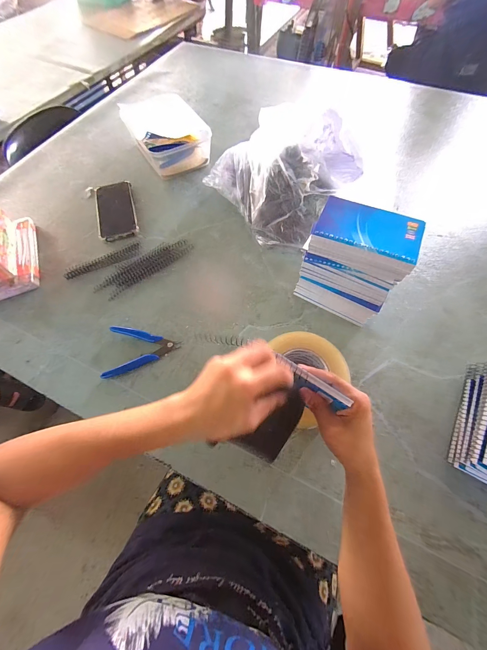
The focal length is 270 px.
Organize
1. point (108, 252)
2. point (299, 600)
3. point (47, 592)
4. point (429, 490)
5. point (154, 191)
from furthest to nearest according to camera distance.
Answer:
point (47, 592), point (154, 191), point (108, 252), point (299, 600), point (429, 490)

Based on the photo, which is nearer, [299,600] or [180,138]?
[299,600]

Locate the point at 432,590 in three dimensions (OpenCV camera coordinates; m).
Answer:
(0.219, 0.308, 0.315)

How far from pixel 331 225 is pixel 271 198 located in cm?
21.4

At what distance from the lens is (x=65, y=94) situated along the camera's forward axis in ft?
4.061

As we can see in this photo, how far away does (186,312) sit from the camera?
1.600 feet

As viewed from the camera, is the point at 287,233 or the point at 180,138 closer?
the point at 287,233

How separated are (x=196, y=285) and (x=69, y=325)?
0.245 metres

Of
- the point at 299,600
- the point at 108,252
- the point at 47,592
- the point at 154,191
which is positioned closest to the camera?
the point at 299,600

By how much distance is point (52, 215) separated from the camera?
0.629 m

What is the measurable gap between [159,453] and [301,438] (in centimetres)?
20.3

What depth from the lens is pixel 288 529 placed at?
34.3 cm

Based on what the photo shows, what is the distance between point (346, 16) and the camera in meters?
1.383

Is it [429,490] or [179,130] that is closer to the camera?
[429,490]

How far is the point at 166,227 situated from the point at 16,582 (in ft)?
4.341

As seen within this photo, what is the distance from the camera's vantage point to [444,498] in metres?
0.358

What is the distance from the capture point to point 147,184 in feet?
2.193

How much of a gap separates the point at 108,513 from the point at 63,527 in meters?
0.160

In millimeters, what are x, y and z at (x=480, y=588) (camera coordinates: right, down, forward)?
(273, 303, 312)

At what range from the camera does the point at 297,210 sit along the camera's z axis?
522 mm

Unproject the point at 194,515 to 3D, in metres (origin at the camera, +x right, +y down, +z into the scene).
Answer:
(-0.084, 0.326, 0.464)

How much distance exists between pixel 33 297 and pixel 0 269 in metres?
0.067

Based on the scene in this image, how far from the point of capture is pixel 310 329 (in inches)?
18.39
